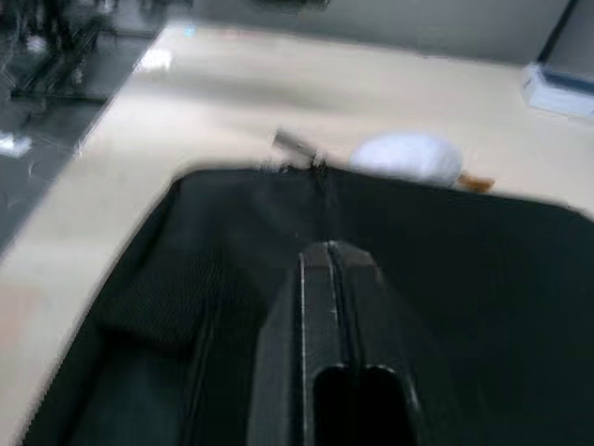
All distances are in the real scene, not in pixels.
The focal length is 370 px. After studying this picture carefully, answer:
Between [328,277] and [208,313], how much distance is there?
8.7 cm

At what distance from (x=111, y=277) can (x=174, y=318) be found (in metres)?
0.040

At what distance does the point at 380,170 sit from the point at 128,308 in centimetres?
18.0

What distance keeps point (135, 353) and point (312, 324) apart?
10.6 centimetres

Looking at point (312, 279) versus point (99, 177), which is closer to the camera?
point (312, 279)

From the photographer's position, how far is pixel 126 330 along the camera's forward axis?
0.141 metres

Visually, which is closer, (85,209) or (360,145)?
(85,209)

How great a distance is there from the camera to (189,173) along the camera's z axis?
0.221 metres

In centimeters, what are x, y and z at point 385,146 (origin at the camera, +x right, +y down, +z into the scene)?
(6.3, -5.4, 26.3)

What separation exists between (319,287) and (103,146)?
24.8cm

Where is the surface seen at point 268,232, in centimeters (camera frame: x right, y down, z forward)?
(-1.5, 0.5, 19.4)

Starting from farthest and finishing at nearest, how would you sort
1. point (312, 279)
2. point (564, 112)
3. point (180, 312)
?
point (564, 112) > point (180, 312) > point (312, 279)

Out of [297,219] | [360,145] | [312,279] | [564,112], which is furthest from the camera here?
[564,112]

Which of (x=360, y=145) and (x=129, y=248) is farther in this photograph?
(x=360, y=145)

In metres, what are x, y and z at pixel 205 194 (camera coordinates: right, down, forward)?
(-0.052, -0.016, 0.209)

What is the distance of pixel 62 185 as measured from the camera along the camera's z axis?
22.6 cm

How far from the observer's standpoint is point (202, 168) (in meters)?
0.225

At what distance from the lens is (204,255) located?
17.3 cm

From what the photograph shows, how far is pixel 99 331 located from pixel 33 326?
0.028 meters

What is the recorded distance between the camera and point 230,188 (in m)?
0.215

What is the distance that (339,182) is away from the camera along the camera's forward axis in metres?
0.224

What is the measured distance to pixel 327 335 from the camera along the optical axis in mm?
62

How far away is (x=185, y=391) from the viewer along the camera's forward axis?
0.424ft
